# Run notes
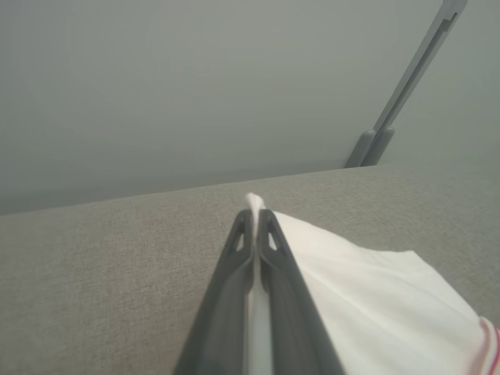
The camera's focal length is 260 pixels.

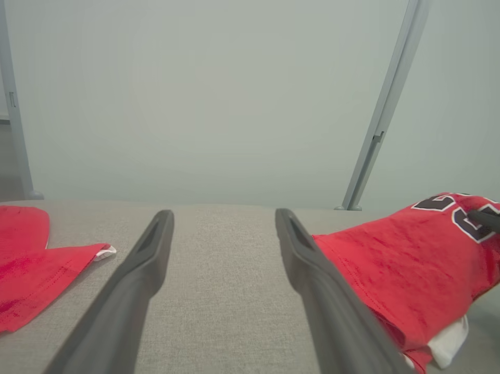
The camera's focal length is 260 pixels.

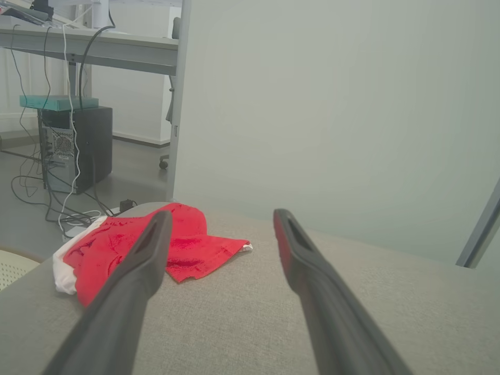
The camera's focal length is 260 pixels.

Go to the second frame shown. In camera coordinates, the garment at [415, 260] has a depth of 27.1 centimeters.
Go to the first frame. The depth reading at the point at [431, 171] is 30.6 centimeters.
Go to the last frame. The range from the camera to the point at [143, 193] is 160.9 centimeters.
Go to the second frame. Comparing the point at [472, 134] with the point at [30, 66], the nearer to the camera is the point at [30, 66].
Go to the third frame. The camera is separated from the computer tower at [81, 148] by 128.4 centimeters.
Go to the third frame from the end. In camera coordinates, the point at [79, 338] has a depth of 12.5 centimeters.
